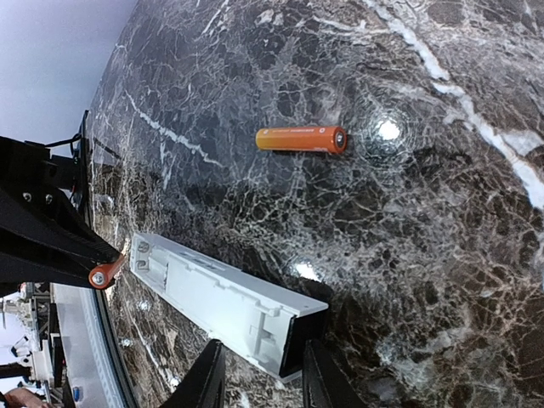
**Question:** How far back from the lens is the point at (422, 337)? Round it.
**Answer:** 0.08 meters

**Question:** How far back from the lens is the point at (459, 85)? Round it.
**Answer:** 0.08 meters

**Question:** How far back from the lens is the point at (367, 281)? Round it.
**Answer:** 0.10 meters

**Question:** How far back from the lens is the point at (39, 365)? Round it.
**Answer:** 0.70 meters

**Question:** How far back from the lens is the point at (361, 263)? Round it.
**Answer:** 0.10 meters

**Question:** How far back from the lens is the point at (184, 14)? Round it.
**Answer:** 0.25 meters

